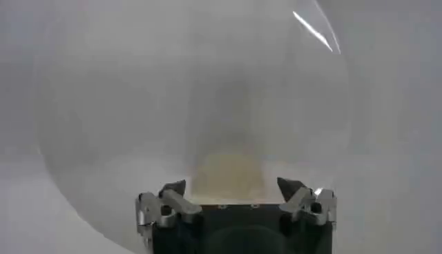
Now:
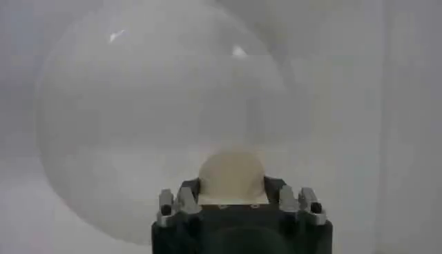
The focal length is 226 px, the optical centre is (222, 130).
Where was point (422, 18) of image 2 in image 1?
out of view
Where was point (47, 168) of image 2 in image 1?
[51, 163]
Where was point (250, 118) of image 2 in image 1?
[300, 103]
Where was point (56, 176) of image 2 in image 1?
[63, 173]
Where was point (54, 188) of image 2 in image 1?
[59, 188]
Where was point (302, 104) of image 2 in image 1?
[361, 88]
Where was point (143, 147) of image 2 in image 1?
[169, 138]
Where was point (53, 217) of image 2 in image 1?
[59, 223]
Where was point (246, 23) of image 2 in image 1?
out of view
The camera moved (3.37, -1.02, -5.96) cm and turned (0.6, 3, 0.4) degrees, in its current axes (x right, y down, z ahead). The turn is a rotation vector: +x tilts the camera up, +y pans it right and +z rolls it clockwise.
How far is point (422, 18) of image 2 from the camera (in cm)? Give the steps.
In image 1: out of view, so can't triangulate
Depth: about 32.5 cm
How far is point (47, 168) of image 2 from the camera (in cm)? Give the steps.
In image 1: (51, 163)
Lens distortion: small
Corrected for the turn = (51, 163) rotated by (-0.6, -3, -0.4) degrees = (32, 168)
Disparity in x = 32 - 47 = -15 px
Pixels from centre = 32 - 222 = -190 px
Depth = (focal length * move right - pixels from centre * move ahead) / disparity = (226 * 3.37 - (-190) * (-5.96)) / (-15) = (761.62 - 1132.4) / (-15) = -370.78 / (-15) = 24.7 cm
